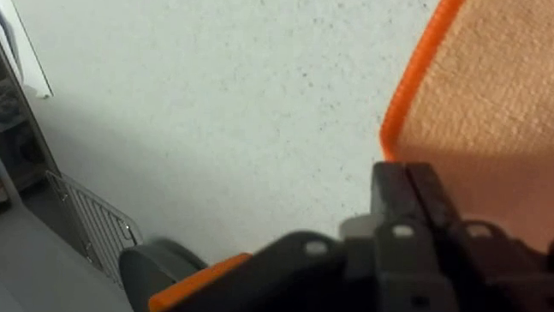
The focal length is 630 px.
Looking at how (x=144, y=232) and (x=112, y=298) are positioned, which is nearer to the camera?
(x=144, y=232)

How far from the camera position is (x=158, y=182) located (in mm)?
567

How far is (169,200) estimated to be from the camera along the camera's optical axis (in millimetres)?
567

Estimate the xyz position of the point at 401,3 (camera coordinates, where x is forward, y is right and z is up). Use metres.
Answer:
(0.254, 0.051, 0.062)

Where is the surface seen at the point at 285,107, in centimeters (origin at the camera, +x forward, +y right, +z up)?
(35.5, 0.5, 2.8)

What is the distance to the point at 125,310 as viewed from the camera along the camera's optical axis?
880 mm

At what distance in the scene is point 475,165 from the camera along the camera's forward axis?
19.1 centimetres

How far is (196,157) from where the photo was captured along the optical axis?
47.7 cm

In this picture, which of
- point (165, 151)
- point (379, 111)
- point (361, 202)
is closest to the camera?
point (379, 111)

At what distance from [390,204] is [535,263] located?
0.035 meters

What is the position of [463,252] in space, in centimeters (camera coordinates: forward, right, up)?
(12.1, 3.6, -1.8)

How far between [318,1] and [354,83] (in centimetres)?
4.3

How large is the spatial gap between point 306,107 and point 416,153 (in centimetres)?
15.0

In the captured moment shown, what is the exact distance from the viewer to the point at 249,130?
398 millimetres

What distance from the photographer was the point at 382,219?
14.0 centimetres

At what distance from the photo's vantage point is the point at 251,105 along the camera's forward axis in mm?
382

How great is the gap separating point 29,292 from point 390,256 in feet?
3.154

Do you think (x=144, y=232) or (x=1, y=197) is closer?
(x=144, y=232)

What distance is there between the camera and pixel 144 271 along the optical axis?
2.027ft

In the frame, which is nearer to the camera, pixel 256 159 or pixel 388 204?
pixel 388 204

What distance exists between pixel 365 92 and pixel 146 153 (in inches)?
11.77

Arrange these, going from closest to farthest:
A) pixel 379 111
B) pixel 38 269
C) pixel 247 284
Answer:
pixel 247 284 < pixel 379 111 < pixel 38 269

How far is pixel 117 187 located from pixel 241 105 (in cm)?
32.4
